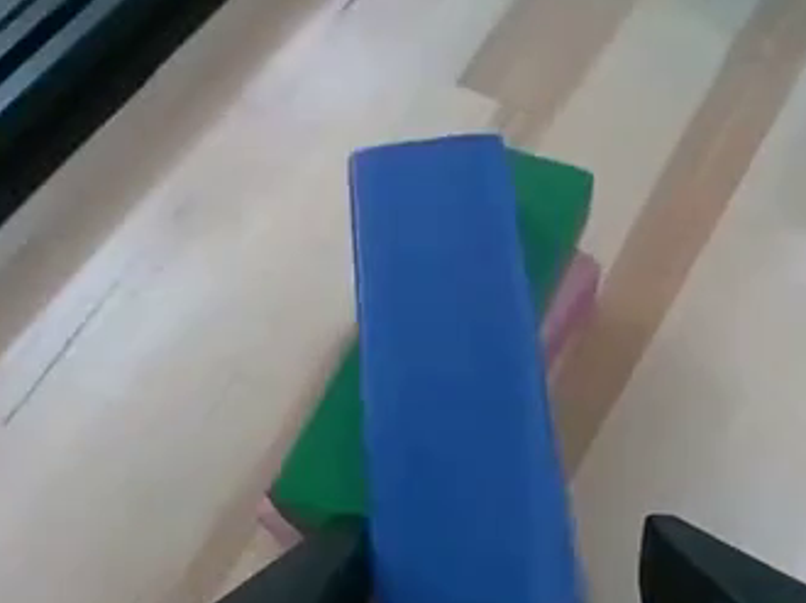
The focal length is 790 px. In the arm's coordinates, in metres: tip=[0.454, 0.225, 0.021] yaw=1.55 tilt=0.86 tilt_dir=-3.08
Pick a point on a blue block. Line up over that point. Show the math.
Blue block: pixel (472, 523)
Going straight down, the gripper lands at: (515, 554)
Offset right in the image ≈ -0.005 m
Offset up in the image ≈ -0.003 m
Image right, in the arm's axes = (cos(yaw), sin(yaw)) = (cos(1.55), sin(1.55)) = (0.021, 1.000)
Image up, in the arm's axes = (-sin(yaw), cos(yaw)) = (-1.000, 0.021)
Move = offset right × image right + offset up × image up = -0.005 × (0.021, 1.000) + (-0.003) × (-1.000, 0.021) = (0.003, -0.005) m
Target = tip + move = (0.454, 0.225) + (0.003, -0.005) = (0.457, 0.220) m
Length of the move = √(0.003² + (-0.005)²) = 0.006 m
Lined up before the move (within 0.02 m)? 0.006 < 0.02, so yes
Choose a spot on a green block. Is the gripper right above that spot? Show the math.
Green block: pixel (321, 484)
Going straight down, the gripper lands at: (515, 554)
Offset right in the image ≈ -0.026 m
Offset up in the image ≈ 0.007 m
Image right, in the arm's axes = (cos(yaw), sin(yaw)) = (cos(1.55), sin(1.55)) = (0.021, 1.000)
Image up, in the arm's axes = (-sin(yaw), cos(yaw)) = (-1.000, 0.021)
Move = offset right × image right + offset up × image up = -0.026 × (0.021, 1.000) + 0.007 × (-1.000, 0.021) = (-0.008, -0.026) m
Target = tip + move = (0.454, 0.225) + (-0.008, -0.026) = (0.446, 0.199) m
Length of the move = √((-0.008)² + (-0.026)²) = 0.027 m
Lined up (within 0.02 m)? 0.027 ≥ 0.02, so no
